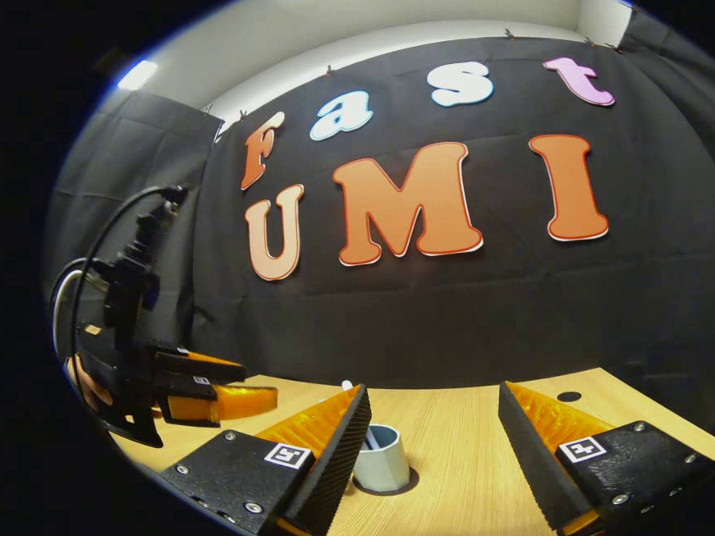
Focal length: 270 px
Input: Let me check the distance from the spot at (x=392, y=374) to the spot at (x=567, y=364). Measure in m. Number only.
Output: 0.437
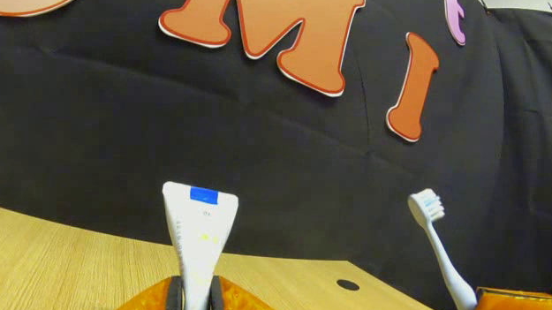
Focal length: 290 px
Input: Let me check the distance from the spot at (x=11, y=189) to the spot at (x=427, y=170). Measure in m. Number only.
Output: 1.065
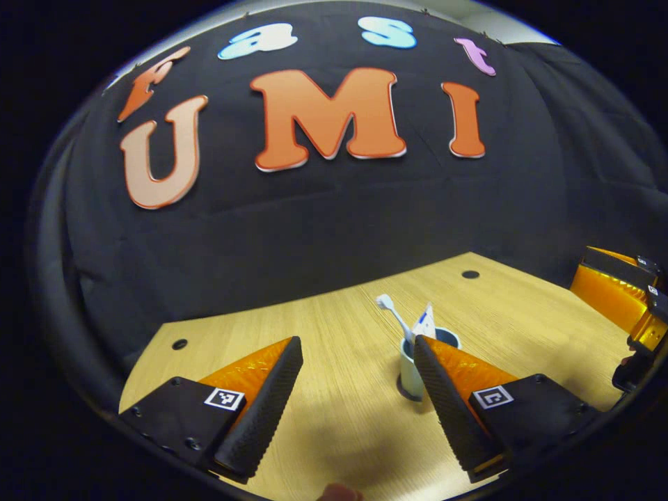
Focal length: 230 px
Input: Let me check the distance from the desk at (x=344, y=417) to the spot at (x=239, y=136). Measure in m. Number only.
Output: 0.705
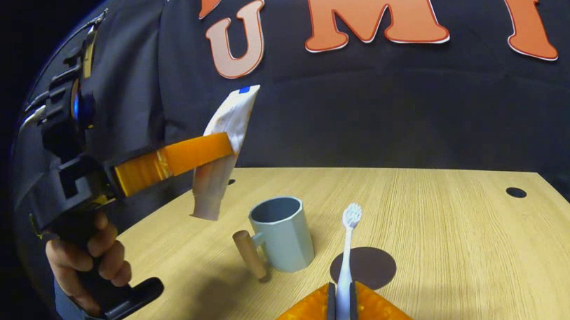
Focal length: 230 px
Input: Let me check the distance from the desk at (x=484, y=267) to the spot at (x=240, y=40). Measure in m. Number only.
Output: 0.918
